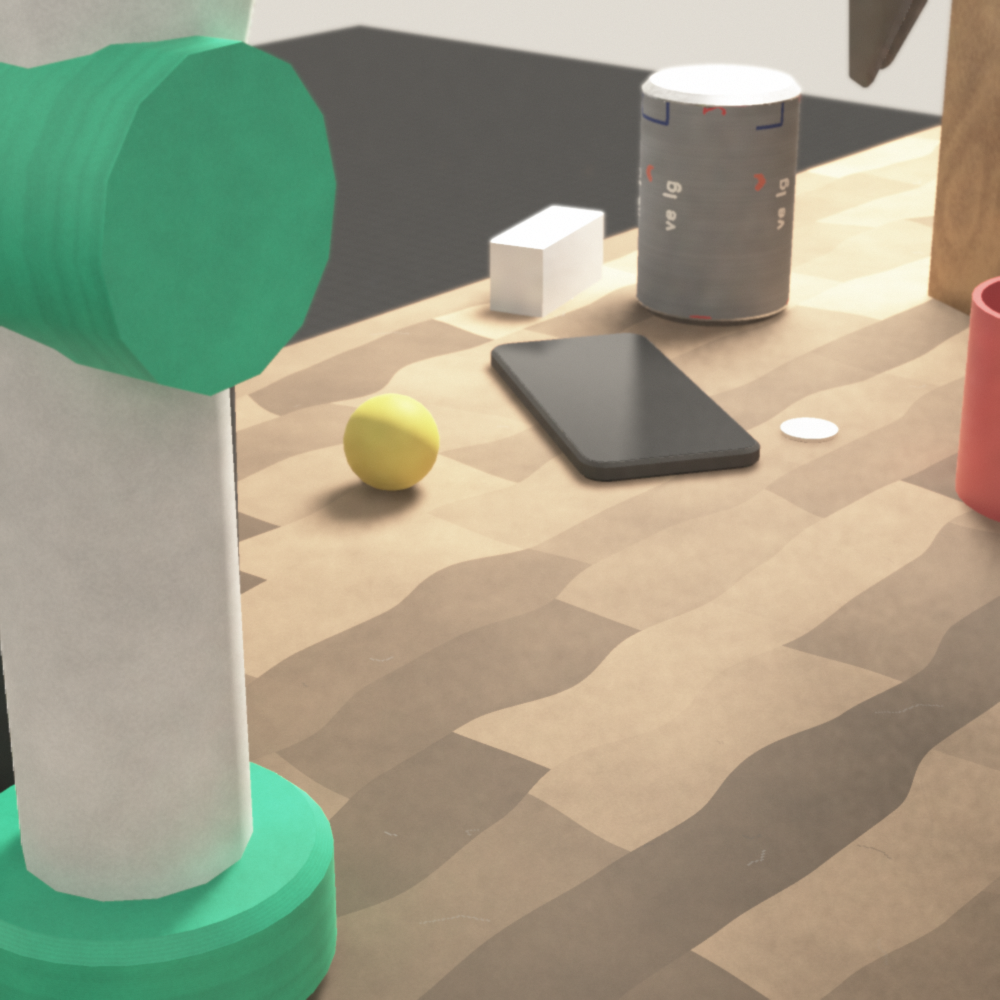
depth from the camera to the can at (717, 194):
95.4 cm
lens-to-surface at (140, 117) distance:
39.4 cm
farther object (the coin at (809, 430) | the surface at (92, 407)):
the coin at (809, 430)
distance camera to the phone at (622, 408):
85.5 cm
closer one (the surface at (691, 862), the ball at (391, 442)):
the surface at (691, 862)
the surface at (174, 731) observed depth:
46.5 cm
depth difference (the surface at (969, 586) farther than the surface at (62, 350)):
29.2 cm
